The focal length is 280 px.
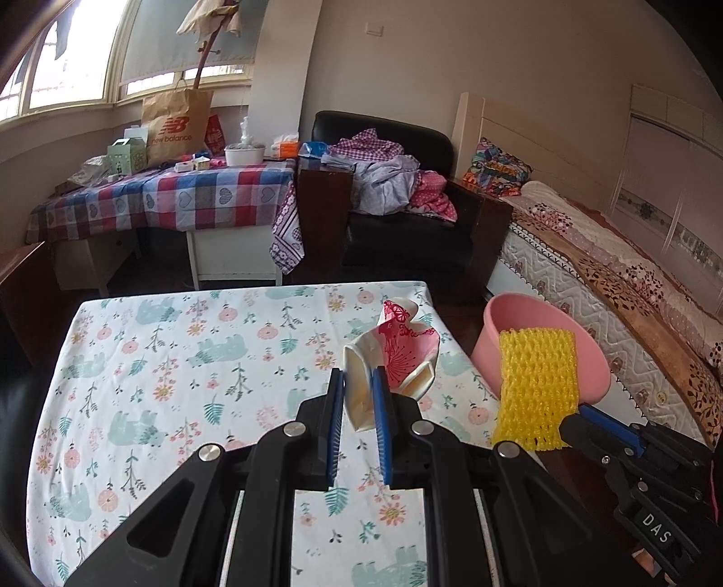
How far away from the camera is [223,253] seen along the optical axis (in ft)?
3.18

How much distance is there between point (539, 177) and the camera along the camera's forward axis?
1570 millimetres

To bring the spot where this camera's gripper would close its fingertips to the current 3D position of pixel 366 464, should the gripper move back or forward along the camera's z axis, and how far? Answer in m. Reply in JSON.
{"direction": "forward", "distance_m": 0.071}

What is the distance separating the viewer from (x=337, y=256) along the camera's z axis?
1004 mm

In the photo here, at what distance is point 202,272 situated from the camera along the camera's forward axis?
3.326 feet

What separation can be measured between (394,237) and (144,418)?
963mm

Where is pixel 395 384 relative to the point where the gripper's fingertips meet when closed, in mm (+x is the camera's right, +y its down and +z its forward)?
(20, 7, 17)

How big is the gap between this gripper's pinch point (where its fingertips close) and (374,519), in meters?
0.13

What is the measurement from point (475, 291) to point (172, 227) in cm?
134.0

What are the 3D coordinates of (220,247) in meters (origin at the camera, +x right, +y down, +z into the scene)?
(-0.531, -0.227, 0.952)

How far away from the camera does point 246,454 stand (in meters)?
0.07

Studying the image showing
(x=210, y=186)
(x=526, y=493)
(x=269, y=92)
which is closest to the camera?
(x=526, y=493)

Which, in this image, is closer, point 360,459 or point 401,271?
point 360,459

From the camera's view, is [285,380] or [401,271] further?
[401,271]

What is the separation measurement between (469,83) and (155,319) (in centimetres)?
197.1

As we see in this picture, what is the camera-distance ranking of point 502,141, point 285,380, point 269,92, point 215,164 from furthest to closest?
point 502,141 > point 269,92 > point 215,164 > point 285,380

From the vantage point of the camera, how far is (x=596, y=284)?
69.9 cm

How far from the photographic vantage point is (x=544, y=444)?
123 mm

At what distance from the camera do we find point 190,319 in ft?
0.96

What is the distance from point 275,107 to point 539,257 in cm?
143.8

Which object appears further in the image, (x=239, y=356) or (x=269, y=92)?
(x=269, y=92)

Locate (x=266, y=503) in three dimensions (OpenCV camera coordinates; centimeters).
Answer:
(-2.1, 4.5, 4.9)

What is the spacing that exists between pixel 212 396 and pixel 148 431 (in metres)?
0.07

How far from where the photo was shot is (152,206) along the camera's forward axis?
737 mm

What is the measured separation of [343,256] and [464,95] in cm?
133.0

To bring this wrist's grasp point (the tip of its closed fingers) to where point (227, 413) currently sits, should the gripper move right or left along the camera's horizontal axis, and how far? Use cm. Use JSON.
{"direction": "left", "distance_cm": 11.7}

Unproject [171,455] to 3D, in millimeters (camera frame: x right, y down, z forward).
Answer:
(-155, 123, 166)
